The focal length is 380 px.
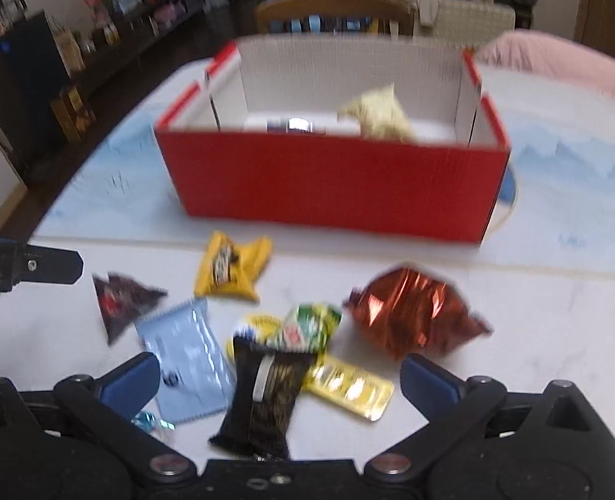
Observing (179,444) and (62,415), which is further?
(179,444)

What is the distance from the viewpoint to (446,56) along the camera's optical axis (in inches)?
14.60

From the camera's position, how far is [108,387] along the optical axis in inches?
3.39

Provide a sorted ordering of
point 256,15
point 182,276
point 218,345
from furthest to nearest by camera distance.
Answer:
point 256,15 → point 182,276 → point 218,345

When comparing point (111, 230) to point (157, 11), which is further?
point (157, 11)

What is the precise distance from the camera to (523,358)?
0.242 metres

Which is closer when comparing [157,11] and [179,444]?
[179,444]

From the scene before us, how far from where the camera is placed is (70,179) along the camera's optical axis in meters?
1.736

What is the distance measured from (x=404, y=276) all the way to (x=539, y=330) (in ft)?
0.448

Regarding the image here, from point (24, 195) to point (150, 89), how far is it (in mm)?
1169

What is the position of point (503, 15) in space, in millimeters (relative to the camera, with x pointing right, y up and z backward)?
(1041, 1233, -1487)

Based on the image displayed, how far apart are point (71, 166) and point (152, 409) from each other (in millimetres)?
2108

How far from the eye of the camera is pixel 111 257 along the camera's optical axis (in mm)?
338

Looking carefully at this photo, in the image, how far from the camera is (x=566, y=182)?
14.36 inches

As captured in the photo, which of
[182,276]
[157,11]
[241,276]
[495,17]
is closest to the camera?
[241,276]

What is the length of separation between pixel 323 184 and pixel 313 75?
0.212 metres

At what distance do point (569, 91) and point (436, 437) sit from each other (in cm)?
73.7

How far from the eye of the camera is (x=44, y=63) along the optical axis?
65.99 inches

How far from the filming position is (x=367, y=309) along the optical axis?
215mm

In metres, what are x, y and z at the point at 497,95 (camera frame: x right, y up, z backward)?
(0.298, 0.243, -0.498)

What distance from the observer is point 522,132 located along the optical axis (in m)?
0.431

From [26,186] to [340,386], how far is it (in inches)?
90.66

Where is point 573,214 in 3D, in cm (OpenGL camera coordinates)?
(28.9, 4.2, -33.2)
